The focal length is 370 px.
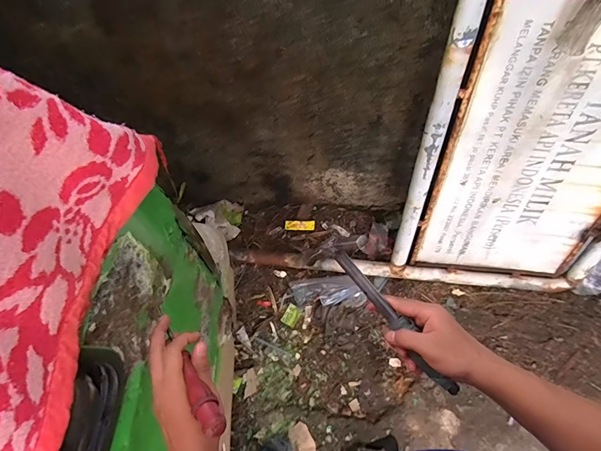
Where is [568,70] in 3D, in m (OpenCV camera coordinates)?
(0.612, -0.355, 0.837)

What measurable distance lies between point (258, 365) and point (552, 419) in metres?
1.109

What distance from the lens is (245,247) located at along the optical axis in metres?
1.525

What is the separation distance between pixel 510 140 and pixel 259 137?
2.507 ft

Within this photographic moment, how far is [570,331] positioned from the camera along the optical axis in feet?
4.230

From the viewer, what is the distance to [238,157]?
1.366 meters

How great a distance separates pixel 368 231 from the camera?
1.521 meters

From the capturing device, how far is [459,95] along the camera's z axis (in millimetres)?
908

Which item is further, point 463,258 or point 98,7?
point 463,258

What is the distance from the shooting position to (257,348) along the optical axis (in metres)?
1.381

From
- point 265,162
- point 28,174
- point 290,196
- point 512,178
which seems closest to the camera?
point 28,174

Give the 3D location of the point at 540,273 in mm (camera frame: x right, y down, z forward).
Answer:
(861, 172, 1310)

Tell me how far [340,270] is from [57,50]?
1.137 m

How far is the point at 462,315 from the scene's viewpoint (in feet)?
4.451

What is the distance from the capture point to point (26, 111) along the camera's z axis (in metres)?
0.310

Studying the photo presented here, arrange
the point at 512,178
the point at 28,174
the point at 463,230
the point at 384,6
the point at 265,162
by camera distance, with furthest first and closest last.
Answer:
1. the point at 265,162
2. the point at 463,230
3. the point at 512,178
4. the point at 384,6
5. the point at 28,174

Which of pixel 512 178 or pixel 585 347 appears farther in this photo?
pixel 585 347

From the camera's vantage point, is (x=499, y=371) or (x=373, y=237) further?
(x=373, y=237)

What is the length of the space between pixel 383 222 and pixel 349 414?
2.340 feet

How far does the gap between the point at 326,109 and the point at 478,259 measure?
30.17 inches

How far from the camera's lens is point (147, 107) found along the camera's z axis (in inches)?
45.82

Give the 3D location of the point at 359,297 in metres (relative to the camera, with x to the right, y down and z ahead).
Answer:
(0.227, 0.277, 1.410)

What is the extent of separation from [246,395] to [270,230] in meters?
0.640
